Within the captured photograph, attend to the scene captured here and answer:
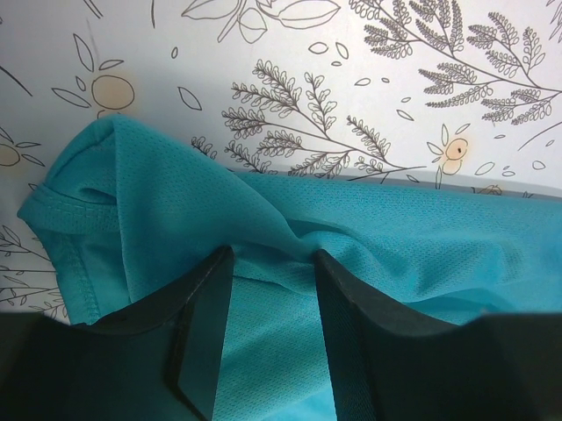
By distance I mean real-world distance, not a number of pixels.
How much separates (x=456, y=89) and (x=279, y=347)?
132mm

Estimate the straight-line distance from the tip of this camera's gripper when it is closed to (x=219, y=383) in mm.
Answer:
63

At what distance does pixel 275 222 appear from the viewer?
12.8 cm

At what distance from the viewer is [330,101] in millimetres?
127

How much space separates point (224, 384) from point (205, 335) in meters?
0.071

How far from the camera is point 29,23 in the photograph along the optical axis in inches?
3.82

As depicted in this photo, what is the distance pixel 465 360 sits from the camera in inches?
1.44

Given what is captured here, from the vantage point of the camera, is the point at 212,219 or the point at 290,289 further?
the point at 290,289

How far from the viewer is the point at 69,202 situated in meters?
0.117

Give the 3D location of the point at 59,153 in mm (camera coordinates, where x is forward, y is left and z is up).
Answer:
(116, 73, 20)

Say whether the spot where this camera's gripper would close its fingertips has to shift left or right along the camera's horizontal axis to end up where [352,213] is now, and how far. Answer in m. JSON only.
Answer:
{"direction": "right", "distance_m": 0.034}

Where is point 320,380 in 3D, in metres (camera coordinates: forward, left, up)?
(0.159, -0.021, -0.077)

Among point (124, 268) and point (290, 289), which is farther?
point (290, 289)

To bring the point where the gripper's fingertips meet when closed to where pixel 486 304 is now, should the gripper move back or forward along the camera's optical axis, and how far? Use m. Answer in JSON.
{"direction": "forward", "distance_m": 0.038}

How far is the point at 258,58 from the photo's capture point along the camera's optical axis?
11.5 centimetres

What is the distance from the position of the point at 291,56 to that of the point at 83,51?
6.5 centimetres

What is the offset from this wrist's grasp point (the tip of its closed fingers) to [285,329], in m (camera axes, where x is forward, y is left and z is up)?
(0.006, -0.007, -0.034)

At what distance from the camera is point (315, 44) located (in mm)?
116

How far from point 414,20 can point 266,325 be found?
132 millimetres

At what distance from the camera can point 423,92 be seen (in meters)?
0.133

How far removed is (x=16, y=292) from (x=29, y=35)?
0.100m

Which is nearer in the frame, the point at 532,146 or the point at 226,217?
the point at 226,217

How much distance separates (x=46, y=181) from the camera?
0.116m

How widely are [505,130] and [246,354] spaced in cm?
15.3

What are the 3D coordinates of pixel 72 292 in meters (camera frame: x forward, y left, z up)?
(0.135, 0.080, -0.031)
